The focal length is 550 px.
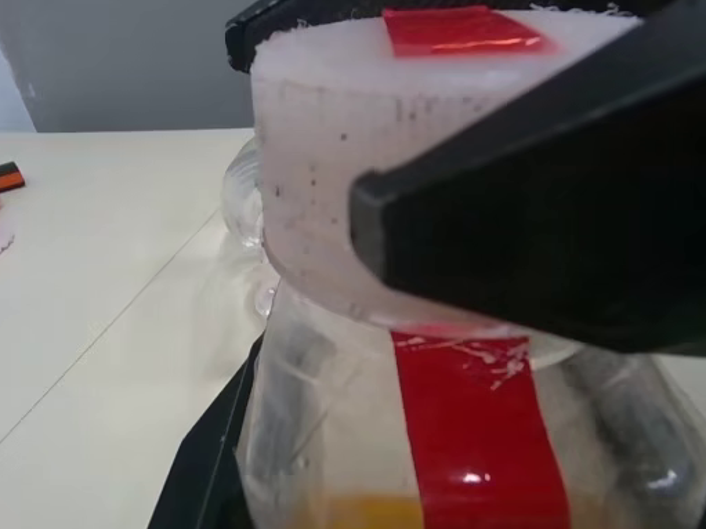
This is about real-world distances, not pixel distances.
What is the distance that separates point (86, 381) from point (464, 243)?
0.28 m

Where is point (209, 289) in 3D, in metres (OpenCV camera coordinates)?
(-0.090, 0.016, 0.347)

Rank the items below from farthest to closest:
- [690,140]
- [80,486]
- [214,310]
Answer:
[214,310] > [80,486] > [690,140]

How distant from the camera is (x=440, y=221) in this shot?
0.172 ft

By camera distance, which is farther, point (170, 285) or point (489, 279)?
point (170, 285)

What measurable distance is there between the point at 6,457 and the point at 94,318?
10.2 cm

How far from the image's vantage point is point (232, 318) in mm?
317

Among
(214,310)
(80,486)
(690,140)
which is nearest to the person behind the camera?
(690,140)

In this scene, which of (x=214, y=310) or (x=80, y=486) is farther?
(x=214, y=310)

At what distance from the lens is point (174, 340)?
30.5 cm

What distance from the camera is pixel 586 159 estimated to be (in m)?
0.05

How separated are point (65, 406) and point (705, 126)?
293 mm

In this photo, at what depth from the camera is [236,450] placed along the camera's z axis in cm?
6.4

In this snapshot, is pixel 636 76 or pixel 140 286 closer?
pixel 636 76

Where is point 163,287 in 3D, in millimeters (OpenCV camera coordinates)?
(-120, 15, 352)

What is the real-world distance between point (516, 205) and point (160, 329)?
295mm

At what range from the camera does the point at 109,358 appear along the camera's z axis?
0.30m

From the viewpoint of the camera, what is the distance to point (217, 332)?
0.31m

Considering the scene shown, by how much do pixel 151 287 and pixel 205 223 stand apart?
0.296 ft

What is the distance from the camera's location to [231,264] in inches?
14.59

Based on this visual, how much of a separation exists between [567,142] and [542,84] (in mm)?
14

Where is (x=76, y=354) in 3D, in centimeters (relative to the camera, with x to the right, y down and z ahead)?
(-15.1, 5.0, 30.3)

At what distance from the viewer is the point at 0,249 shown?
0.41 m
